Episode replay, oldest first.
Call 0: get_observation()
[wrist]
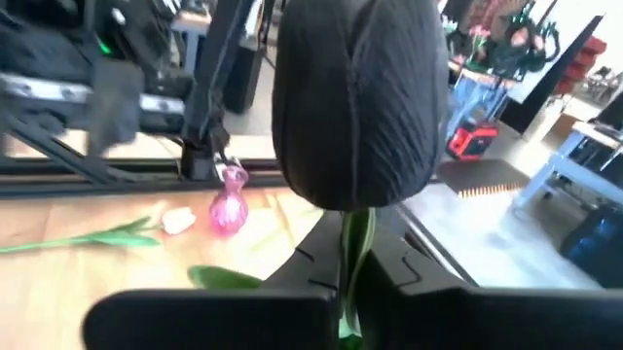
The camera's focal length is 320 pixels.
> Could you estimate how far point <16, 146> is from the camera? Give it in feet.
1.7 feet.
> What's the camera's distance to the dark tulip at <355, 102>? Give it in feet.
Close to 0.2 feet.
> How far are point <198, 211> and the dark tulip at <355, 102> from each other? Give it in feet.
Best guess: 1.7 feet.
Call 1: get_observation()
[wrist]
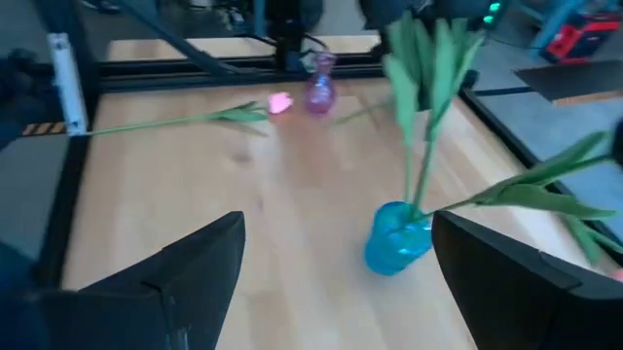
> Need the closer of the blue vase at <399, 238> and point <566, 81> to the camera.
That's the blue vase at <399, 238>.
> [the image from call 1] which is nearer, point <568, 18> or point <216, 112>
Pretty sure it's point <216, 112>.
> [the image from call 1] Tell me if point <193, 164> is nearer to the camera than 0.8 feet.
No
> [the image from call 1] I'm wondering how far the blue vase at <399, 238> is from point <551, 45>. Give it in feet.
roughly 11.4 feet
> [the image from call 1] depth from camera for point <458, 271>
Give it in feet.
Roughly 0.3 feet from the viewpoint.
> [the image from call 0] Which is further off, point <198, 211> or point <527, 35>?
My answer is point <527, 35>.
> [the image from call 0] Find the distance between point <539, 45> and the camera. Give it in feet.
10.7 feet.
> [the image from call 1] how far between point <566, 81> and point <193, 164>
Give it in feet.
Somewhere around 10.8 feet.
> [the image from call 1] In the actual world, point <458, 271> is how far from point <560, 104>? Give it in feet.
Estimated: 9.9 feet.
